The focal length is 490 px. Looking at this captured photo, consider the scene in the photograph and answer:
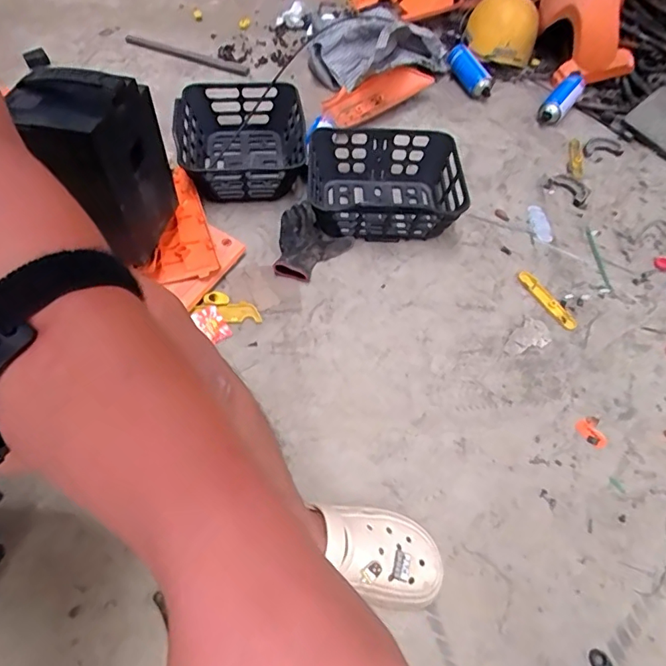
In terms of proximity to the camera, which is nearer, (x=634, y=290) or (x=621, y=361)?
(x=621, y=361)

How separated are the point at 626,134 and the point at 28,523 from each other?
4.874 feet

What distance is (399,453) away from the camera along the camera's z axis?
0.774 meters

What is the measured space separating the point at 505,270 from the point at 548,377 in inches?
9.64

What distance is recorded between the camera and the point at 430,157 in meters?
1.065

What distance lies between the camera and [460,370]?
2.902ft

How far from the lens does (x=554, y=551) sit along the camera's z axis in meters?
0.721

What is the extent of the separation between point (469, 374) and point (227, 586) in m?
0.784

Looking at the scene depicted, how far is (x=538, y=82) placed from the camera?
1268 millimetres

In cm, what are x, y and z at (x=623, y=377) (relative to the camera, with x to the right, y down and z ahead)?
(52.5, 8.1, 88.8)

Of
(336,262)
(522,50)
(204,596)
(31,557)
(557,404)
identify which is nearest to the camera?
(204,596)

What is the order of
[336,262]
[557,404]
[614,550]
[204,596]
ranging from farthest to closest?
[336,262] > [557,404] > [614,550] > [204,596]

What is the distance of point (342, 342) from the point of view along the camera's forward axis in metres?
0.877

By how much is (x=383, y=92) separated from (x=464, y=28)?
333 mm

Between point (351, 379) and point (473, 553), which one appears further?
point (351, 379)

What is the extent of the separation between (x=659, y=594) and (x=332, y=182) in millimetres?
934

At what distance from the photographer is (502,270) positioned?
1.007 meters

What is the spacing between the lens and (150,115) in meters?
0.784

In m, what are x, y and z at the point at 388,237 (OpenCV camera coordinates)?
(0.113, -0.196, 1.005)

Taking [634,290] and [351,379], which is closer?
[351,379]

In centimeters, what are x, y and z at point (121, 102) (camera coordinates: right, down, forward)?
(-30.2, -32.8, 69.9)

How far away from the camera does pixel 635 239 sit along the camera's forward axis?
1.091 m

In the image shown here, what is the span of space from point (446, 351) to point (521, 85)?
84.1cm
